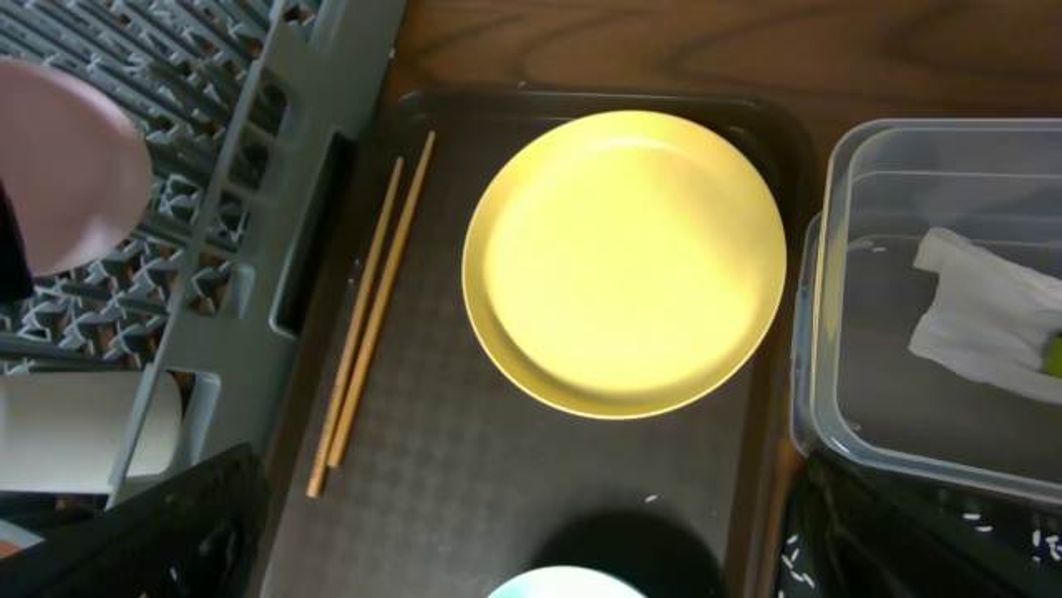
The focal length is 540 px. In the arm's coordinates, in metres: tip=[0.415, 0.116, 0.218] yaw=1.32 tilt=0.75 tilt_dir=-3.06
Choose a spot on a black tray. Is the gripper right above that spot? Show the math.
Black tray: at (473, 472)
Where the gripper would land: (644, 465)
Gap right in the image ≈ -0.101 m
Gap up in the image ≈ -0.005 m
Image right, in the arm's axes = (cos(yaw), sin(yaw)) = (cos(1.32), sin(1.32)) = (0.248, 0.969)
Image up, in the arm's axes = (-sin(yaw), cos(yaw)) = (-0.969, 0.248)
Move = gap right × image right + gap up × image up = -0.101 × (0.248, 0.969) + (-0.005) × (-0.969, 0.248) = (-0.020, -0.099) m
Goal = tip + move = (0.415, 0.116) + (-0.020, -0.099) = (0.395, 0.017) m
Length of the move = √((-0.020)² + (-0.099)²) = 0.101 m
Lined up (within 0.02 m)? 0.101 ≥ 0.02, so no
